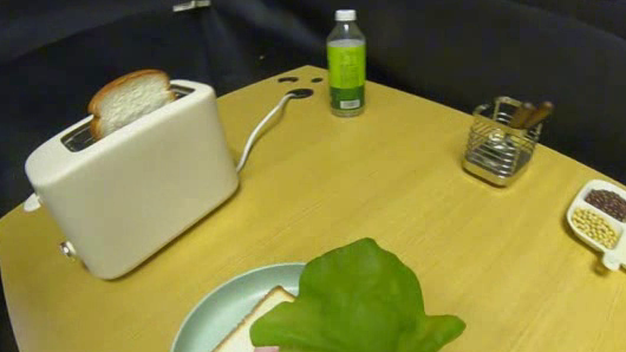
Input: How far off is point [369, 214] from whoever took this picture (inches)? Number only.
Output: 17.2
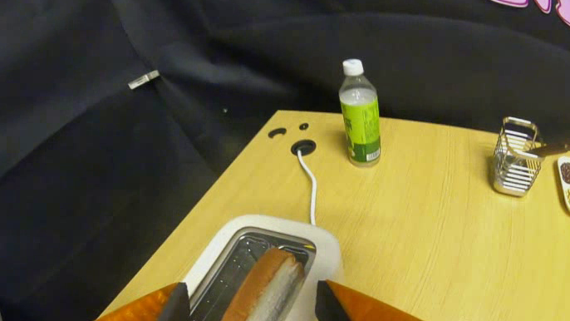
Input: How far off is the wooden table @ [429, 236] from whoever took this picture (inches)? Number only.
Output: 12.9
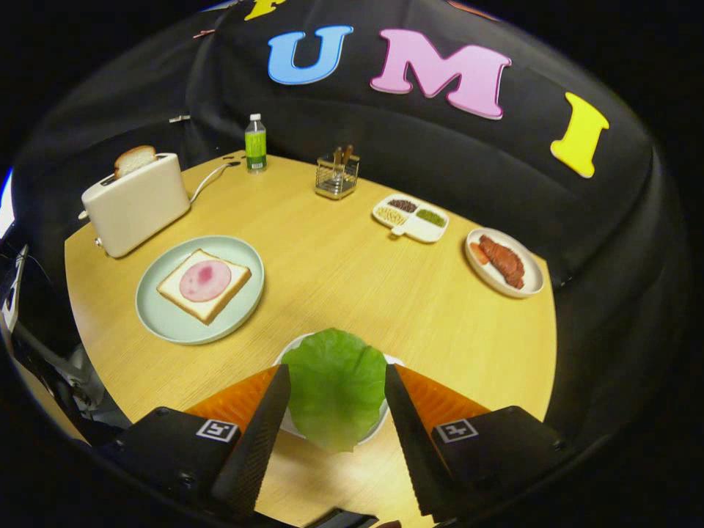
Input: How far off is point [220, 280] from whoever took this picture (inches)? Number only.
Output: 11.3
